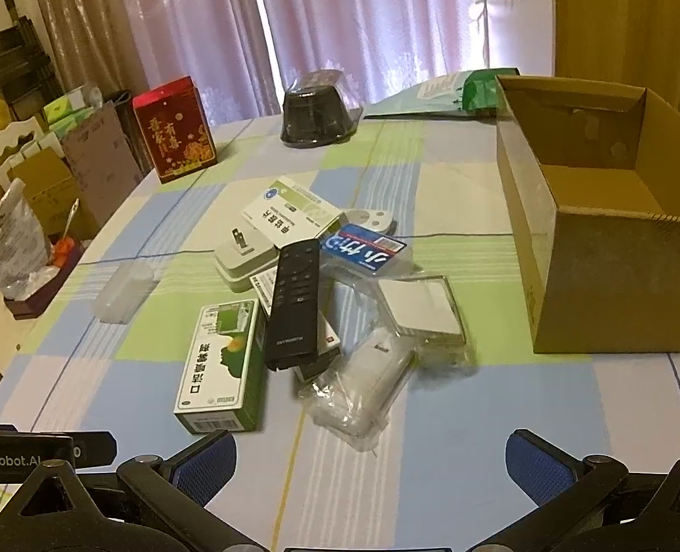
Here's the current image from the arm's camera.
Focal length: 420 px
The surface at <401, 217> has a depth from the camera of 47 centimetres.
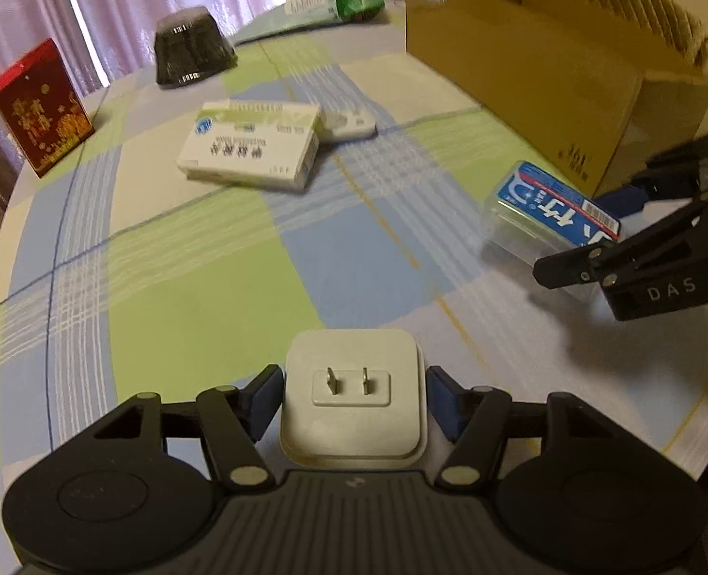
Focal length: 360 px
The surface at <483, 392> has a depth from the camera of 11 centimetres.
